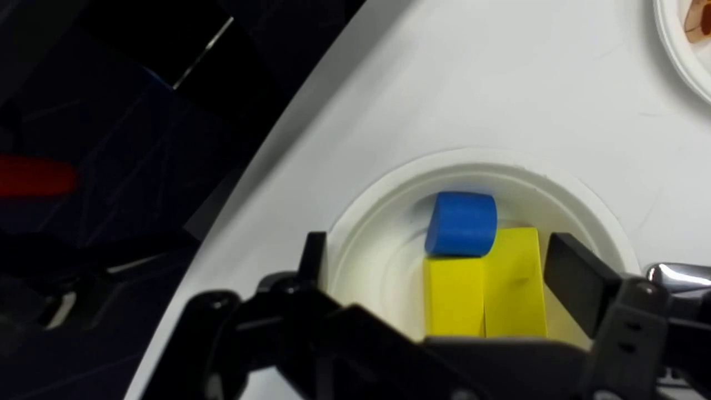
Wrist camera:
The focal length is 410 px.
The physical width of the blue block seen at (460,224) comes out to 1.3 inches.
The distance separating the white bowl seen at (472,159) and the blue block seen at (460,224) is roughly 1.5 inches.
